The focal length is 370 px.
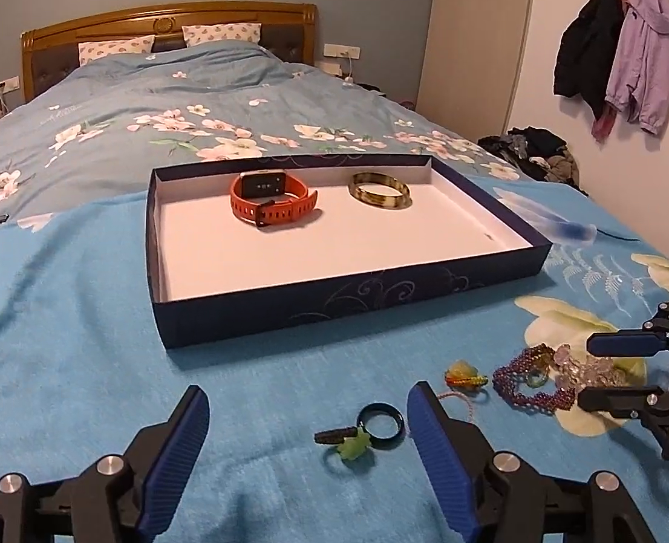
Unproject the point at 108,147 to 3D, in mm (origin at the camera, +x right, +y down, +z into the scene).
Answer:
(-369, -213, 512)

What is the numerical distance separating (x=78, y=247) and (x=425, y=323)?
0.256m

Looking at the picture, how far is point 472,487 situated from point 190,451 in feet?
0.248

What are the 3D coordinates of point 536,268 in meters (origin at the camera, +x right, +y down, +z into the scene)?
(0.171, -0.005, 0.283)

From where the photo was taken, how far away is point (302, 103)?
3.676ft

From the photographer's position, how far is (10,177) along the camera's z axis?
57.0 cm

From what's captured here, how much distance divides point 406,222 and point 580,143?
66.29 inches

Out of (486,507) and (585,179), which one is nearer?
(486,507)

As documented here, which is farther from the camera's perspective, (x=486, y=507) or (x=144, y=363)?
(x=144, y=363)

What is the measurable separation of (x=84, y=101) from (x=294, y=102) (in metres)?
0.793

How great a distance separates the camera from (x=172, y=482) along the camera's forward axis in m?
0.074

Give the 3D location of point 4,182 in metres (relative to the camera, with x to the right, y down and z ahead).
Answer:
(-0.708, -0.212, 0.554)

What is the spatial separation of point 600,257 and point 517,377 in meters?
0.262

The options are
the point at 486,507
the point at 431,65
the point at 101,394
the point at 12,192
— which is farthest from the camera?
the point at 431,65

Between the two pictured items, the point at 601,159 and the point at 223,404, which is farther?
the point at 601,159

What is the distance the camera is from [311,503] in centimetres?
12.6

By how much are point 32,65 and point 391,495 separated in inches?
98.94

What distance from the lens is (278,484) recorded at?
0.430 ft

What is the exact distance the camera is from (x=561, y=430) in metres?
0.165

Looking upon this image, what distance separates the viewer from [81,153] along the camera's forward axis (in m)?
0.503

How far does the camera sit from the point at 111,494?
57 millimetres

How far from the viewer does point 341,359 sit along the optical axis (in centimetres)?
19.2

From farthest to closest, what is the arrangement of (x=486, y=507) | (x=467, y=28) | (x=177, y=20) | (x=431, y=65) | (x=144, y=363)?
1. (x=431, y=65)
2. (x=467, y=28)
3. (x=177, y=20)
4. (x=144, y=363)
5. (x=486, y=507)
